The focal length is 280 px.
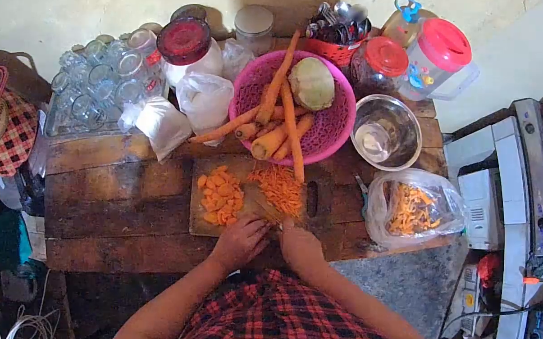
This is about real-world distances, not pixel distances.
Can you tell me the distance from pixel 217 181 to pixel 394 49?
494 mm

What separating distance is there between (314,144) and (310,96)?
12.0 cm

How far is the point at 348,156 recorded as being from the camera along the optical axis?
0.613 meters

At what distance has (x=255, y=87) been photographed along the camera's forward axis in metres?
0.636

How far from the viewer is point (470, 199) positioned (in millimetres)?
1406

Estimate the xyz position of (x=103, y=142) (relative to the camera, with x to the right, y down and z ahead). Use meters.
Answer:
(-0.434, -0.081, 0.629)

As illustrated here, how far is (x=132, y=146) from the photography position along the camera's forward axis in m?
0.618

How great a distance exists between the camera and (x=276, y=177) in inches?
23.01

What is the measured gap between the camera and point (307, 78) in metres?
0.557

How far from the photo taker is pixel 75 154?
24.22 inches

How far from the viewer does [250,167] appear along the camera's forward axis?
1.964 feet

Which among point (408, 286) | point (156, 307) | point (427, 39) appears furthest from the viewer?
point (408, 286)

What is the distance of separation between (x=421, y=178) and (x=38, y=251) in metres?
1.719

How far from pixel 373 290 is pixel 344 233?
0.973m

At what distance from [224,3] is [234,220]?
1.718 ft

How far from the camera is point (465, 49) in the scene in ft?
1.534

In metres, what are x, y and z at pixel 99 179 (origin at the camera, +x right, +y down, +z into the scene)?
(-0.428, 0.014, 0.596)

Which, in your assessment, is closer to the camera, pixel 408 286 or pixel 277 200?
pixel 277 200

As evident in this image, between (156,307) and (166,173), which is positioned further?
(166,173)

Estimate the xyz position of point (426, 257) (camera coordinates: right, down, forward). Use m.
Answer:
(0.924, 0.501, 1.404)

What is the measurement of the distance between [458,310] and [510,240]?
2.379ft

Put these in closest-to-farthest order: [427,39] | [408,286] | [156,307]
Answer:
[156,307], [427,39], [408,286]
